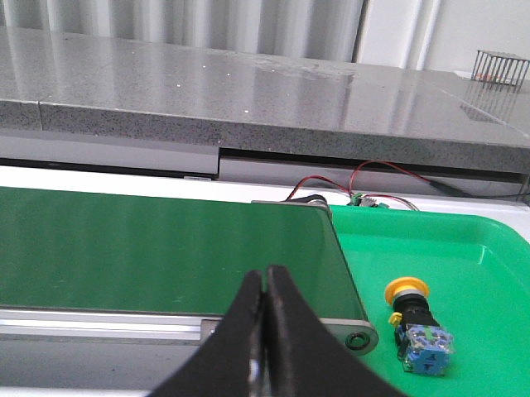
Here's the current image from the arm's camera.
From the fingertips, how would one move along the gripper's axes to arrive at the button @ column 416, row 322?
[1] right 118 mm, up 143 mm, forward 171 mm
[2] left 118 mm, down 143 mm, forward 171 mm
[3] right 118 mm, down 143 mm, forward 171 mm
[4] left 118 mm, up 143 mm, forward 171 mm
[3]
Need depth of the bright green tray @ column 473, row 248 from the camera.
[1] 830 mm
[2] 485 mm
[2]
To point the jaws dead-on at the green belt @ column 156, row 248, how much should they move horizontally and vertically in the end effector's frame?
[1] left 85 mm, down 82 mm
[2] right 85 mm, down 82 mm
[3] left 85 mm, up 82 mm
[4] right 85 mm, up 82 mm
[1]
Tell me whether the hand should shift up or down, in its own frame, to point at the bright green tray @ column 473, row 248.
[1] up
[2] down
[2]
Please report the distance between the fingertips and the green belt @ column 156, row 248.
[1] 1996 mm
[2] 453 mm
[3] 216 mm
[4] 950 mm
[3]
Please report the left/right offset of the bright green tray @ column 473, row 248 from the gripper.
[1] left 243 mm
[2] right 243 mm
[2]
